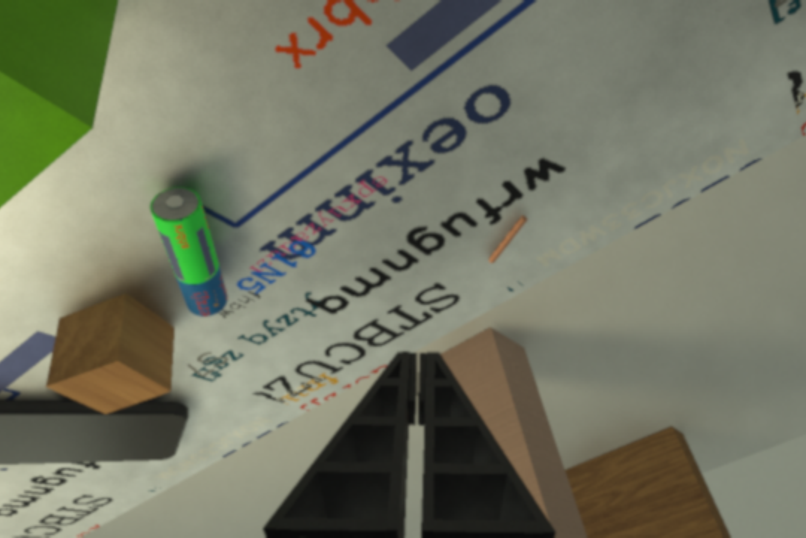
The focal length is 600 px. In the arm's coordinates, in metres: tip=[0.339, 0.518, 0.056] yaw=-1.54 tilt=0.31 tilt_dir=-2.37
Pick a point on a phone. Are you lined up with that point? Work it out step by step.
Phone: pixel (66, 432)
Where the gripper would land: (363, 98)
Offset right in the image ≈ -0.194 m
Offset up in the image ≈ -0.203 m
Image right, in the arm's axes = (cos(yaw), sin(yaw)) = (cos(-1.54), sin(-1.54)) = (0.031, -1.000)
Image up, in the arm's axes = (-sin(yaw), cos(yaw)) = (1.000, 0.031)
Move = offset right × image right + offset up × image up = -0.194 × (0.031, -1.000) + (-0.203) × (1.000, 0.031) = (-0.209, 0.188) m
Goal = tip + move = (0.339, 0.518) + (-0.209, 0.188) = (0.130, 0.706) m
Distance to move = √((-0.209)² + 0.188²) = 0.281 m
Lined up (within 0.02 m)? 0.281 ≥ 0.02, so no
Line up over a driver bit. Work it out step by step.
Driver bit: pixel (508, 238)
Where the gripper would land: (363, 98)
Offset right in the image ≈ 0.064 m
Offset up in the image ≈ -0.092 m
Image right, in the arm's axes = (cos(yaw), sin(yaw)) = (cos(-1.54), sin(-1.54)) = (0.031, -1.000)
Image up, in the arm's axes = (-sin(yaw), cos(yaw)) = (1.000, 0.031)
Move = offset right × image right + offset up × image up = 0.064 × (0.031, -1.000) + (-0.092) × (1.000, 0.031) = (-0.090, -0.067) m
Goal = tip + move = (0.339, 0.518) + (-0.090, -0.067) = (0.249, 0.451) m
Distance to move = √((-0.090)² + (-0.067)²) = 0.112 m
Lined up to begin with (within 0.02 m)? 0.112 ≥ 0.02, so no
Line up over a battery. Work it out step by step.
Battery: pixel (190, 250)
Where the gripper would land: (363, 98)
Offset right in the image ≈ -0.076 m
Offset up in the image ≈ -0.048 m
Image right, in the arm's axes = (cos(yaw), sin(yaw)) = (cos(-1.54), sin(-1.54)) = (0.031, -1.000)
Image up, in the arm's axes = (-sin(yaw), cos(yaw)) = (1.000, 0.031)
Move = offset right × image right + offset up × image up = -0.076 × (0.031, -1.000) + (-0.048) × (1.000, 0.031) = (-0.050, 0.075) m
Goal = tip + move = (0.339, 0.518) + (-0.050, 0.075) = (0.289, 0.593) m
Distance to move = √((-0.050)² + 0.075²) = 0.090 m
Lined up to begin with (within 0.02 m)? 0.090 ≥ 0.02, so no
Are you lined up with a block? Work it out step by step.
Block: pixel (112, 354)
Where the gripper would land: (363, 98)
Offset right in the image ≈ -0.122 m
Offset up in the image ≈ -0.092 m
Image right, in the arm's axes = (cos(yaw), sin(yaw)) = (cos(-1.54), sin(-1.54)) = (0.031, -1.000)
Image up, in the arm's axes = (-sin(yaw), cos(yaw)) = (1.000, 0.031)
Move = offset right × image right + offset up × image up = -0.122 × (0.031, -1.000) + (-0.092) × (1.000, 0.031) = (-0.096, 0.119) m
Goal = tip + move = (0.339, 0.518) + (-0.096, 0.119) = (0.243, 0.637) m
Distance to move = √((-0.096)² + 0.119²) = 0.153 m
Lined up (within 0.02 m)? 0.153 ≥ 0.02, so no
